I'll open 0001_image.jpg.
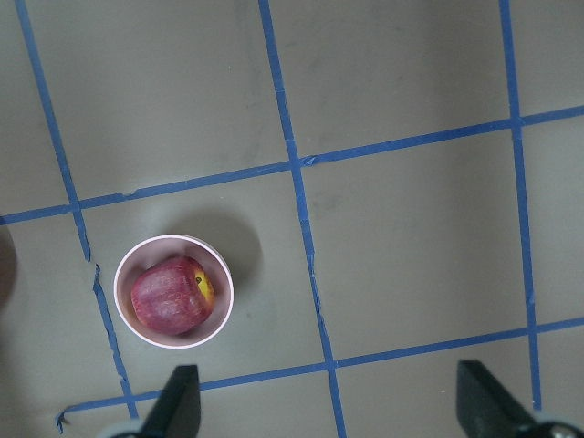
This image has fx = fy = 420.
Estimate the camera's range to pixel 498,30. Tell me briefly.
42.7 centimetres, roughly.

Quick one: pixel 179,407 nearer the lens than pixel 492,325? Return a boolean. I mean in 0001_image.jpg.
true

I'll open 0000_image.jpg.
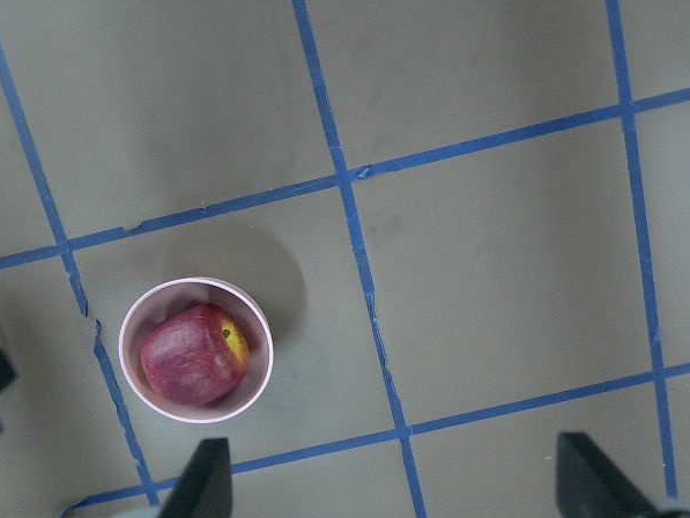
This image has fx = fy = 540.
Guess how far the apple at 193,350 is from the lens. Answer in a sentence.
That's 41.7 centimetres.

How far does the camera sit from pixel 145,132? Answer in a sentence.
I'd estimate 43.5 centimetres.

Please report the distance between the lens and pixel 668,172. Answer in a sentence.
The depth is 44.1 centimetres.

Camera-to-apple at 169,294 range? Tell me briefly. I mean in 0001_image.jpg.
Depth: 42.5 centimetres.

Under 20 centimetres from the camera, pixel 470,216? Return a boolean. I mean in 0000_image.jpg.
false

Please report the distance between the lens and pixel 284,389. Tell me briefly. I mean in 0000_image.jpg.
48.5 centimetres, roughly.

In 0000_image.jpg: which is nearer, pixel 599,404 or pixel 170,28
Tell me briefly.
Looks like pixel 170,28.

